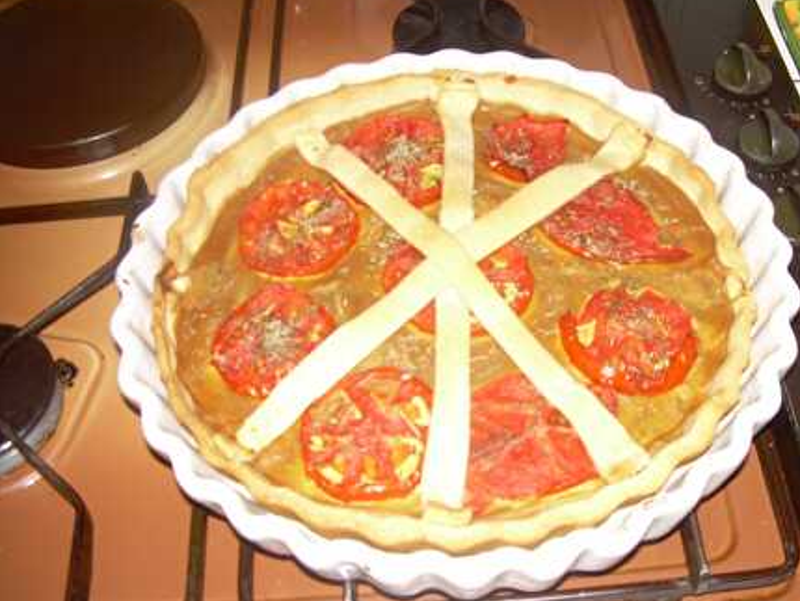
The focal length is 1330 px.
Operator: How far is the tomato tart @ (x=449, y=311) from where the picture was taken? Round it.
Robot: 59 cm
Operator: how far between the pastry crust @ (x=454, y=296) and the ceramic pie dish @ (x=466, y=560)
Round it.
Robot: 12 cm
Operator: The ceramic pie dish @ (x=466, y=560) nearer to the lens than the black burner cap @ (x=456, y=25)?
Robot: yes
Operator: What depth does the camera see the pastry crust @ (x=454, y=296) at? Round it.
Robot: 60 cm
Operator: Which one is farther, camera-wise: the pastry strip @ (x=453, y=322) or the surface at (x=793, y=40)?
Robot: the surface at (x=793, y=40)
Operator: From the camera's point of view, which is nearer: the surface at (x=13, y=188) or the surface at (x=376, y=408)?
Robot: the surface at (x=376, y=408)
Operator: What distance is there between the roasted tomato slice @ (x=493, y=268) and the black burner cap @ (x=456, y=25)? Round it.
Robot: 19 cm
